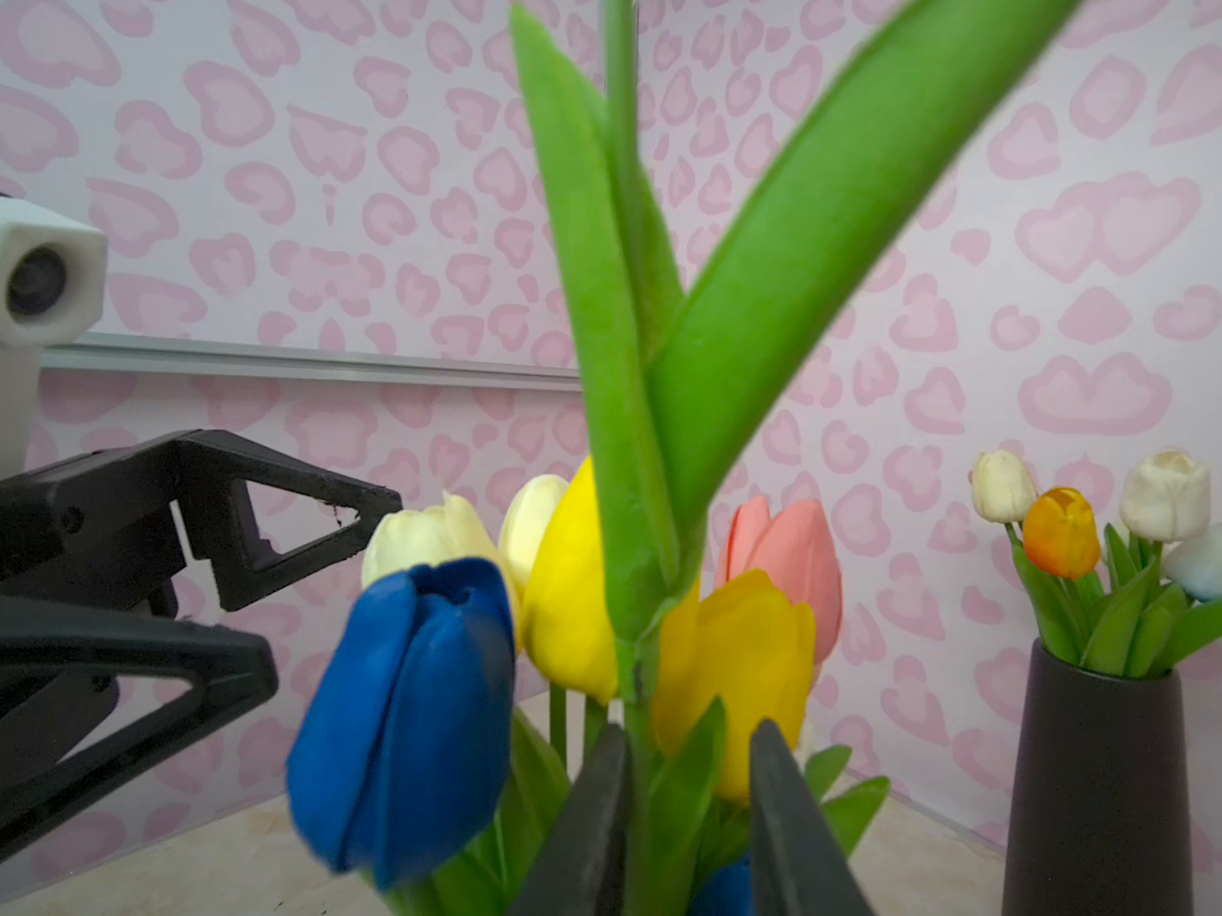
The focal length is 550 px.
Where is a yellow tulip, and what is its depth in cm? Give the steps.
Position in the image: (1058, 529)
Edge pixels: (1049, 491), (1070, 579)
Size in the image = √((1070 - 1049)² + (579 - 491)²) = 90 px
Actual size ≈ 4.5 cm
Distance from the camera = focal length · actual size / size in the image = 550 · 4.5 / 90 = 27.5 cm
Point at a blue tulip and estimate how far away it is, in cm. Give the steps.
Position in the image: (400, 748)
Edge pixels: (321, 682), (508, 753)
Size in the image = √((508 - 321)² + (753 - 682)²) = 200 px
Actual size ≈ 2.9 cm
Distance from the camera = focal length · actual size / size in the image = 550 · 2.9 / 200 = 8.0 cm
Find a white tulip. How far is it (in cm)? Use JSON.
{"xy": [1168, 481], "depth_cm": 27.3}
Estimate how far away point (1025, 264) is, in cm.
48.8
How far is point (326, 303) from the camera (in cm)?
60.7
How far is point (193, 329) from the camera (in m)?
0.534
